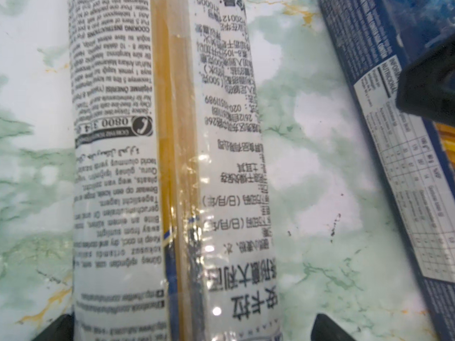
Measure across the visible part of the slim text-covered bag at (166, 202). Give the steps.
True size ~ 7.0 cm
Opposite edges: (75, 203), (269, 202)
Size in pixels = sqrt((269 - 75)**2 + (203 - 202)**2) = 194 px
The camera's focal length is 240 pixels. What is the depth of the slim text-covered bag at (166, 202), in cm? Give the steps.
Distance from the camera = focal length * true size / size in pixels = 240 * 7.0 / 194 = 8.7 cm
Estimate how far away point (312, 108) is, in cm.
13.6
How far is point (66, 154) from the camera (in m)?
0.11
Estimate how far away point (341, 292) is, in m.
0.12
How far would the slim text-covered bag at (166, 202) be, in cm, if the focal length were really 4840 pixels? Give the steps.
Distance from the camera = focal length * true size / size in pixels = 4840 * 7.0 / 194 = 174.6 cm
